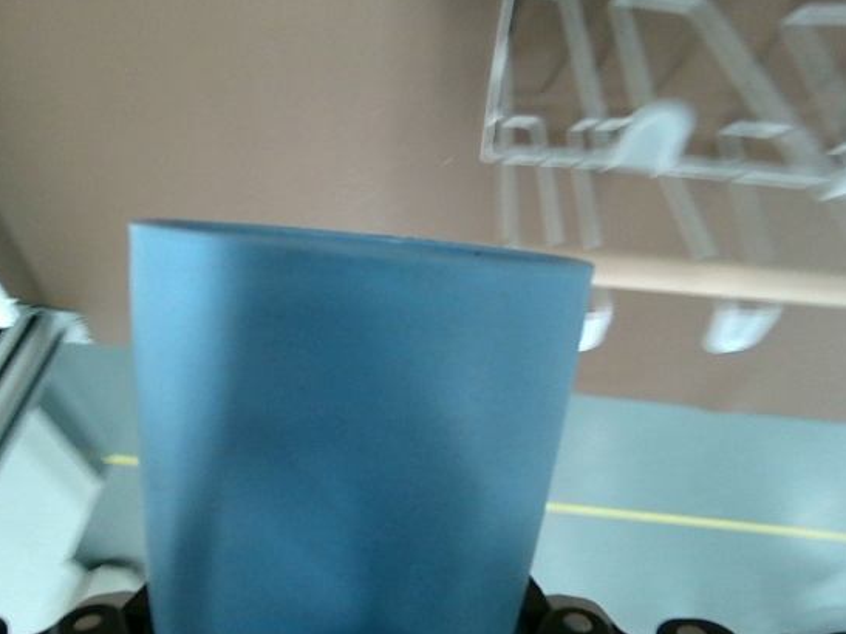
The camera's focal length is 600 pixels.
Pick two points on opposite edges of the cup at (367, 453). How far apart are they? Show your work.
Real size ≈ 6.9 cm
Edges: (141, 453), (556, 453)
Size in the image = 556 − 141 = 415 px
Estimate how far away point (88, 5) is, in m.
0.341
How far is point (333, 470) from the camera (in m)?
0.087
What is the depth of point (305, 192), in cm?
43.0
